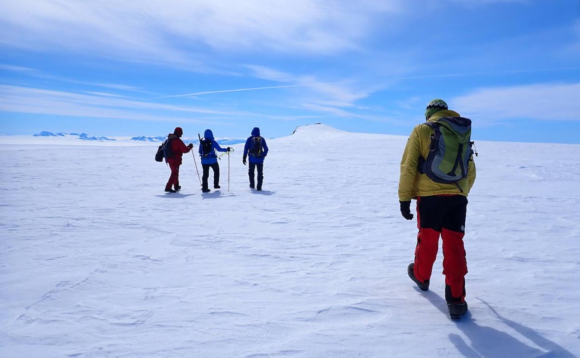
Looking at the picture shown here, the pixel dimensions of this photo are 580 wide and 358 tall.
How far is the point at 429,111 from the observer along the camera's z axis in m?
3.84

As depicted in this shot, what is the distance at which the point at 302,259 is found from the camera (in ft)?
17.8

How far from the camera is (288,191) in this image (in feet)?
40.4

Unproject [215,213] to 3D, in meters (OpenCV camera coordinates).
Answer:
(-1.82, 0.85, 8.76)

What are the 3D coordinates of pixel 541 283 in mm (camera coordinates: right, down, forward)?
(3110, 1292, 4434)

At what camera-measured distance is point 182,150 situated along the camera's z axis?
11.7m

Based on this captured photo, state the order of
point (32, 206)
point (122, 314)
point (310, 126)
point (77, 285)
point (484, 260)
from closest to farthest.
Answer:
1. point (122, 314)
2. point (77, 285)
3. point (484, 260)
4. point (32, 206)
5. point (310, 126)

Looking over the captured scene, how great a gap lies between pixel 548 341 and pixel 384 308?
1416 mm

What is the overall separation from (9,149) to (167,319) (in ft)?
110

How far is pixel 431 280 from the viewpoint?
4.59 metres

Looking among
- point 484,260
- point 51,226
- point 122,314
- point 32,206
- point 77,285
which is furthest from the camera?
point 32,206

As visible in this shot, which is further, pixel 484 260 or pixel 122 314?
pixel 484 260

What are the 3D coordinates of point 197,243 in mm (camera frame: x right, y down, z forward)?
(-1592, 1111, 6180)

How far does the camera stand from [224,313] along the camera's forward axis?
3.61 metres

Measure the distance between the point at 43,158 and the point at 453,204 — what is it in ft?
78.6

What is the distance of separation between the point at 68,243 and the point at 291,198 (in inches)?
248

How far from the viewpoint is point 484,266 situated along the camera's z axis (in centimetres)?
513

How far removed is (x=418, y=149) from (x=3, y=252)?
610 cm

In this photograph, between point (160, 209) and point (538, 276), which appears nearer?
point (538, 276)

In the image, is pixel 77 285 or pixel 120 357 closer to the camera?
pixel 120 357

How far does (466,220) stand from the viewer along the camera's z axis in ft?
26.4

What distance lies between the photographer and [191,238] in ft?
21.3

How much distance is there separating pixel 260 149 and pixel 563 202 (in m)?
9.19
